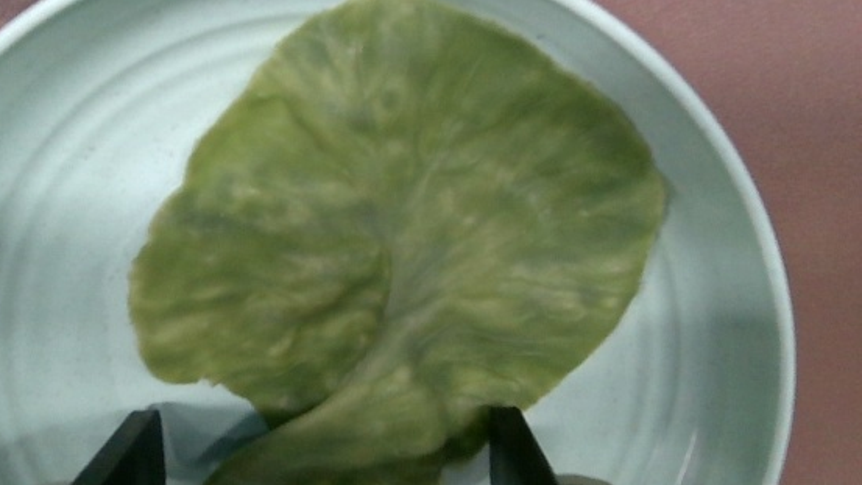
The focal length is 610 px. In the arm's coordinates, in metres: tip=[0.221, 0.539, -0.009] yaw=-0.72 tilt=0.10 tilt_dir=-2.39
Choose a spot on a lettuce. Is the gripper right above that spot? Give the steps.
Lettuce: at (409, 262)
Where the gripper would land: (327, 420)
Error right in the picture ≈ 0.021 m
Error up in the picture ≈ 0.050 m
Picture right, in the arm's axes = (cos(yaw), sin(yaw)) = (cos(-0.72), sin(-0.72)) = (0.752, -0.659)
Picture up, in the arm's axes = (-sin(yaw), cos(yaw)) = (0.659, 0.752)
Move = error right × picture right + error up × picture up = 0.021 × (0.752, -0.659) + 0.050 × (0.659, 0.752) = (0.049, 0.024) m
Goal = tip + move = (0.221, 0.539) + (0.049, 0.024) = (0.270, 0.563) m
Distance to move = √(0.049² + 0.024²) = 0.055 m
Lined up (within 0.02 m)? 0.055 ≥ 0.02, so no
